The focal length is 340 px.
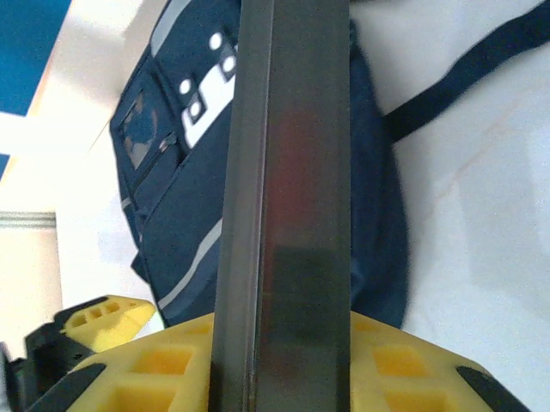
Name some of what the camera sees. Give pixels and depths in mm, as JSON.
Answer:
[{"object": "bag", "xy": [180, 197], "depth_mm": 312}, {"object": "black strap", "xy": [481, 60], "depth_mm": 221}]

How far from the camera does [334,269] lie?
68mm

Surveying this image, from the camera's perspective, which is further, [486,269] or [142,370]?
[486,269]

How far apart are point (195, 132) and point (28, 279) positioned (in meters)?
0.764

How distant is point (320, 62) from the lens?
0.078 metres

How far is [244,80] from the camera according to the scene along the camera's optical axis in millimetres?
79

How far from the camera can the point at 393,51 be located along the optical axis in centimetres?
26.7

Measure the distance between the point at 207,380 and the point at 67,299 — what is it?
0.882m

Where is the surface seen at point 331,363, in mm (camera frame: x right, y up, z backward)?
(11, -29, -63)

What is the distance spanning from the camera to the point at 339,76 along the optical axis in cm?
7.8

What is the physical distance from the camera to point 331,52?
0.258 feet

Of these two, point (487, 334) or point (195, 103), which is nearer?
point (487, 334)

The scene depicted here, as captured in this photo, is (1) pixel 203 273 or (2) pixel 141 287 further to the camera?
(2) pixel 141 287

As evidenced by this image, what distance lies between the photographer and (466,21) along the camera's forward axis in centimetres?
23.1

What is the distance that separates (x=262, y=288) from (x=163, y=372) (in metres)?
0.030

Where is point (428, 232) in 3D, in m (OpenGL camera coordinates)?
(0.111, -0.019, -0.241)

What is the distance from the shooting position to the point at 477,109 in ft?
0.733

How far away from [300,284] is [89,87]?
0.642 metres
